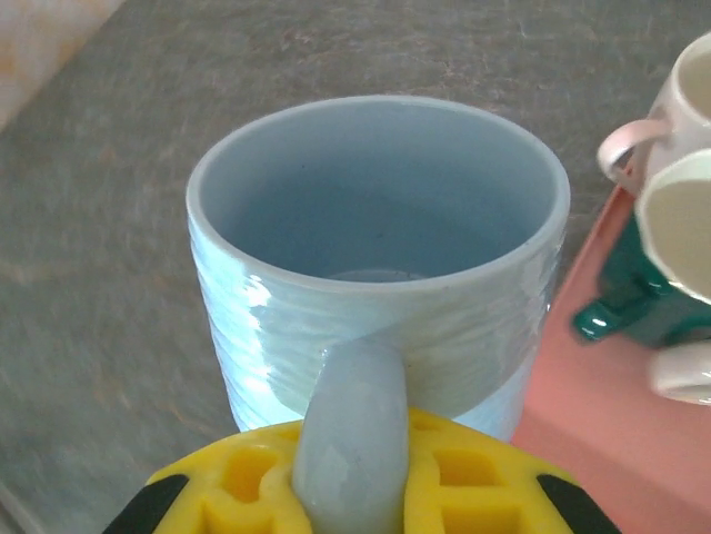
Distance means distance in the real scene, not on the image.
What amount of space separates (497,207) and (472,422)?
6.0cm

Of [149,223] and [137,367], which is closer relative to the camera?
[137,367]

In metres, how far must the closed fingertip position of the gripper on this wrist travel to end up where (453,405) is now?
0.02

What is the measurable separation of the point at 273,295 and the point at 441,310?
0.03 meters

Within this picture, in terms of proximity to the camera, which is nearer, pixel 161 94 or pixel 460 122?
pixel 460 122

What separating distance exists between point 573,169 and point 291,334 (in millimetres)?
329

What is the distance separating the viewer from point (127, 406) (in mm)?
338

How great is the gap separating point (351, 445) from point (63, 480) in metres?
0.37

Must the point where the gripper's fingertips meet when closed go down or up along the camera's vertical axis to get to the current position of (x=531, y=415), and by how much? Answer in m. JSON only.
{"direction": "down", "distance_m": 0.061}

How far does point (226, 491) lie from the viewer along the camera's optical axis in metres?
0.06

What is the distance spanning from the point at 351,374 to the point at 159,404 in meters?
0.32

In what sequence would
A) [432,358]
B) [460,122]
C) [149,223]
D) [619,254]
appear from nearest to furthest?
[432,358], [460,122], [619,254], [149,223]

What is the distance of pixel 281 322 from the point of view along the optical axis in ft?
0.28

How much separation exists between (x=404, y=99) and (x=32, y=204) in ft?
1.57

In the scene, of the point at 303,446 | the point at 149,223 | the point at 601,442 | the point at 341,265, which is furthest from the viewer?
the point at 149,223

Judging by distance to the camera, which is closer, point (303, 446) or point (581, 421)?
point (303, 446)

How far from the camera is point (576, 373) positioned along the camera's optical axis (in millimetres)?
280

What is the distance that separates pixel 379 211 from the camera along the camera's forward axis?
15.1cm

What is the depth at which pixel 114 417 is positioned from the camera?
1.104ft

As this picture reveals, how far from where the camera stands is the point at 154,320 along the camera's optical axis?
364 mm

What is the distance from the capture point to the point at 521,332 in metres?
0.10

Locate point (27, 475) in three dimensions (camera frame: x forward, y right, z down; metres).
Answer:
(0.332, -0.256, 0.163)

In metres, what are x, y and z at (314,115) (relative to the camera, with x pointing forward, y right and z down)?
(0.136, -0.014, -0.046)

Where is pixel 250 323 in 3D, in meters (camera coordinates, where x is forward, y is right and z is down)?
(0.089, -0.022, 0.012)

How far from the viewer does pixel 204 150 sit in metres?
0.43

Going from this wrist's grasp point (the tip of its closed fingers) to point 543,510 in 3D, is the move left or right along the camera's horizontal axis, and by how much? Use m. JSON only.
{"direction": "right", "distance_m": 0.023}

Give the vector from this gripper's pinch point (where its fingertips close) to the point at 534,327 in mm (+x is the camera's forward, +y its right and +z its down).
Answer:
(8, 41, -20)
